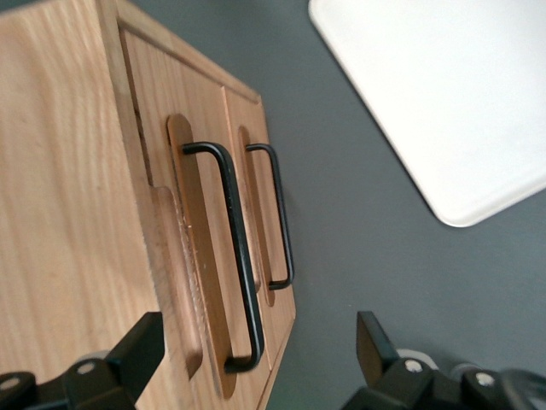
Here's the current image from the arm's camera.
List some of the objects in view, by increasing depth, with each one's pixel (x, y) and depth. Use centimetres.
wooden cabinet: [131, 185]; 16.2 cm
white tray: [457, 88]; 42.9 cm

